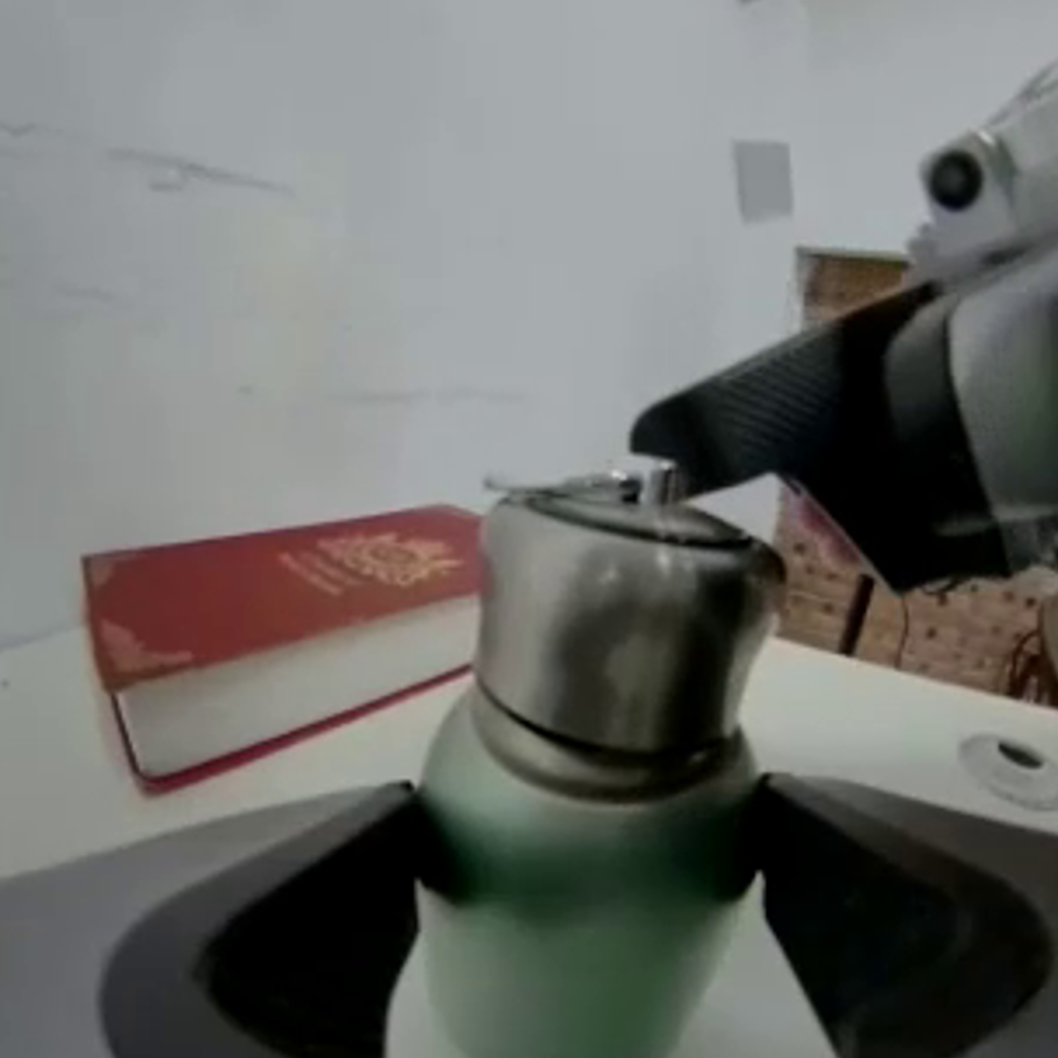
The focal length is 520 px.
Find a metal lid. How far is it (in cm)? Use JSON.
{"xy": [624, 614], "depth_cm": 8.5}
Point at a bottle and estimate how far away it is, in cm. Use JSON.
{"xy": [586, 788], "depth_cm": 8.9}
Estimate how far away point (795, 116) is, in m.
1.207
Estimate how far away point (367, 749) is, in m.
0.216
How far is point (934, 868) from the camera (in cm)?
6.5
